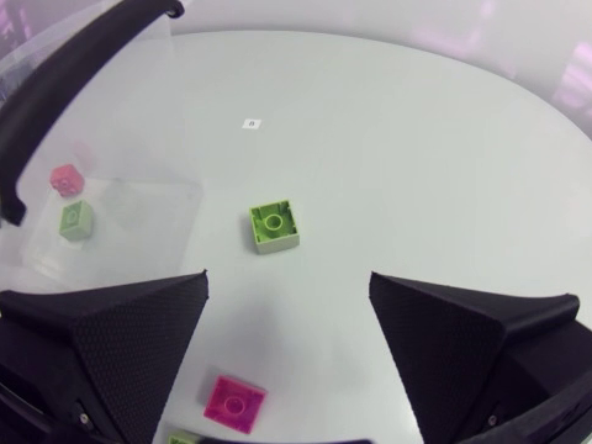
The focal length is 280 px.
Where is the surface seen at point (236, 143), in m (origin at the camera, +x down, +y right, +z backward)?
(-0.080, -0.062, -0.277)

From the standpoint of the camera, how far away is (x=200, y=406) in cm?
16.1

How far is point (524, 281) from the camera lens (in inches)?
7.56

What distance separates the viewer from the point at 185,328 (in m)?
0.088

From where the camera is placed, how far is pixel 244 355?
180 millimetres

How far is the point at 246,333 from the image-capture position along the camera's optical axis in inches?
7.40

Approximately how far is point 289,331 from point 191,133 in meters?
0.231

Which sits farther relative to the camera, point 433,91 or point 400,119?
point 433,91

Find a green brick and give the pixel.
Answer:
(75, 221)

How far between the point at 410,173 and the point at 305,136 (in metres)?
0.112

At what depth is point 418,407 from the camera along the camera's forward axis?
67 mm

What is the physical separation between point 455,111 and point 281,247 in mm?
285

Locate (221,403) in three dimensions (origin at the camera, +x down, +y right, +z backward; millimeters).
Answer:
(118, -47, -149)

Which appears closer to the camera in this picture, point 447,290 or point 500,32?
point 447,290

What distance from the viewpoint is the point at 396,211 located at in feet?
0.763

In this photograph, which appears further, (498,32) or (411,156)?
(498,32)

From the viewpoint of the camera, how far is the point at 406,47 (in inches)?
15.17

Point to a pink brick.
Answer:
[64, 179]

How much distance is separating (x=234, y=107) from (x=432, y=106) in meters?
0.245

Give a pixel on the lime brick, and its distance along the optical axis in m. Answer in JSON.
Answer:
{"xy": [276, 227], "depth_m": 0.216}
